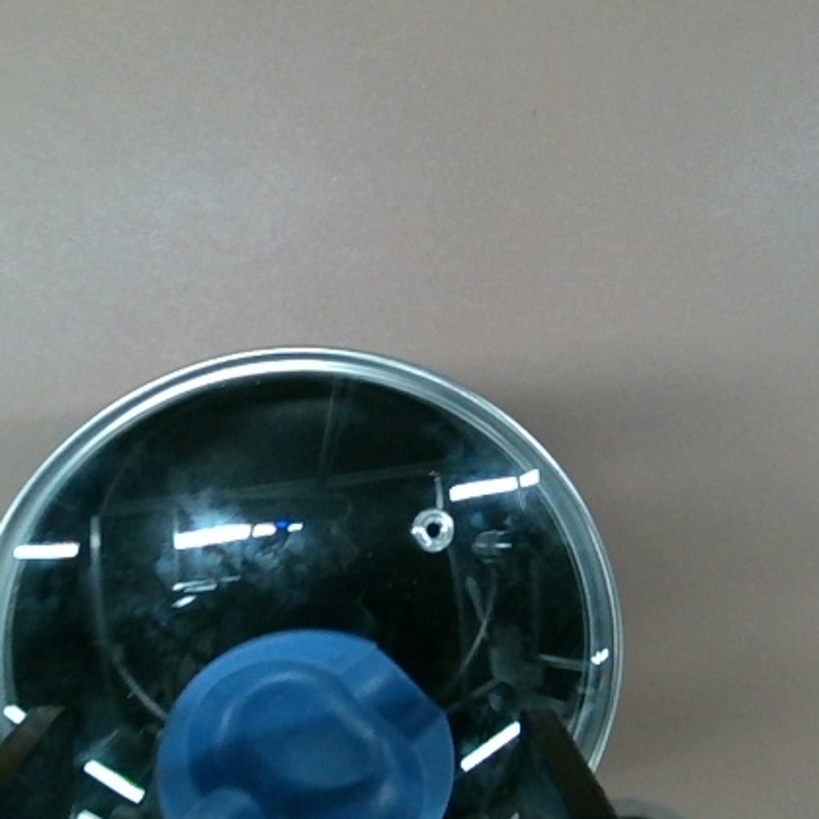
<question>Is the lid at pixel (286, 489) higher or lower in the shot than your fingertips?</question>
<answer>higher</answer>
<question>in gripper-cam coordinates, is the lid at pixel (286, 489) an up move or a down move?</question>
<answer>up</answer>
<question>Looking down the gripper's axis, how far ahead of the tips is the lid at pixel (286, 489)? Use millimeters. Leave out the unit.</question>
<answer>36</answer>
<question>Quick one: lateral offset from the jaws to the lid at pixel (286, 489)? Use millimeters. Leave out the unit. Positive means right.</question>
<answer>-5</answer>
